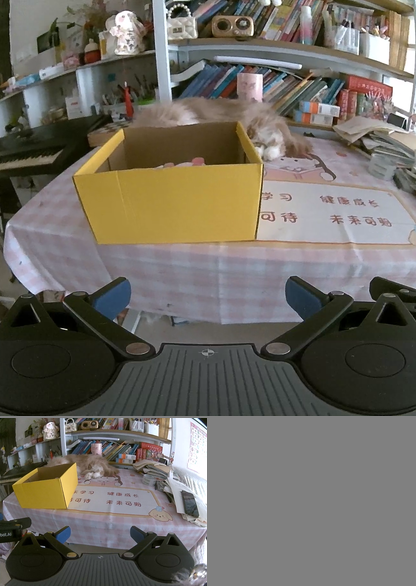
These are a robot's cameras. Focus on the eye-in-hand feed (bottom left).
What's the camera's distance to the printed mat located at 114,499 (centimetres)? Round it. About 39 cm.
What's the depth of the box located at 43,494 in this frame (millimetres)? About 296 mm.
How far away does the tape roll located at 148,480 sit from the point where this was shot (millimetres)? About 488 mm.
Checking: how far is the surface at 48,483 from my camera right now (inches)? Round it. About 11 in.
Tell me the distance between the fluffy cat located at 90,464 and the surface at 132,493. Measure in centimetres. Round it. About 34 cm.
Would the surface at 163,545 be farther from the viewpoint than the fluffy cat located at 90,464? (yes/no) No.
